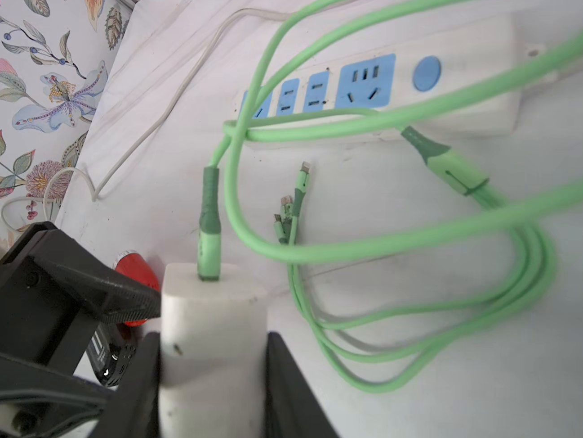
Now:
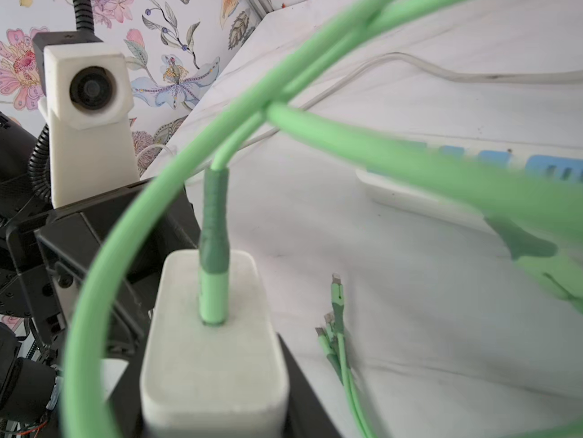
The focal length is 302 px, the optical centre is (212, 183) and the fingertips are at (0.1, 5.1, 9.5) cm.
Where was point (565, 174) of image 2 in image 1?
[364, 74]
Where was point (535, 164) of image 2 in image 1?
[345, 73]
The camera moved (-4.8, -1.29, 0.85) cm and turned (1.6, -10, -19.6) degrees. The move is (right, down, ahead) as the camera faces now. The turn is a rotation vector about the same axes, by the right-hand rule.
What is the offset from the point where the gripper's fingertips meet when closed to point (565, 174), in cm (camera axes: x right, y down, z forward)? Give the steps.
Same point in image 1: (364, 74)
Lens distortion: small
With the camera's turn undone = (364, 74) rotated by (-1.6, 10, 19.6) degrees = (466, 144)
Shift in x = 466 − 565 = -99 px
Pixels from centre = 466 − 212 = 254 px
Depth = (focal length × move right − pixels from centre × move ahead) / shift = (302 × (-4.8) − 254 × 0.85) / (-99) = (-1449.6 − 215.9) / (-99) = -1665.5 / (-99) = 16.8 cm
Right of the camera = (x − centre x) × depth / focal length = (565 − 212) × 16.8 / 302 = 19.6 cm
Down from the camera = (y − centre y) × depth / focal length = (174 − 183) × 16.8 / 302 = -0.5 cm
Offset = (right, down, depth) − fingertips = (19.6, -0.5, 16.8) − (0.1, 5.1, 9.5) = (19.5, -5.6, 7.3) cm
Is that point where the fingertips would close? no
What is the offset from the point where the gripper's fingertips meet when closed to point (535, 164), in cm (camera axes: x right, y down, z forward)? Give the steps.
Same point in image 1: (345, 73)
Lens distortion: small
With the camera's turn undone = (345, 73) rotated by (-1.6, 10, 19.6) degrees = (444, 136)
Shift in x = 444 − 535 = -91 px
Pixels from centre = 444 − 212 = 232 px
Depth = (focal length × move right − pixels from centre × move ahead) / shift = (302 × (-4.8) − 232 × 0.85) / (-91) = (-1449.6 − 197.2) / (-91) = -1646.8 / (-91) = 18.1 cm
Right of the camera = (x − centre x) × depth / focal length = (535 − 212) × 18.1 / 302 = 19.4 cm
Down from the camera = (y − centre y) × depth / focal length = (164 − 183) × 18.1 / 302 = -1.1 cm
Offset = (right, down, depth) − fingertips = (19.4, -1.1, 18.1) − (0.1, 5.1, 9.5) = (19.3, -6.2, 8.6) cm
Is that point where the fingertips would close? no
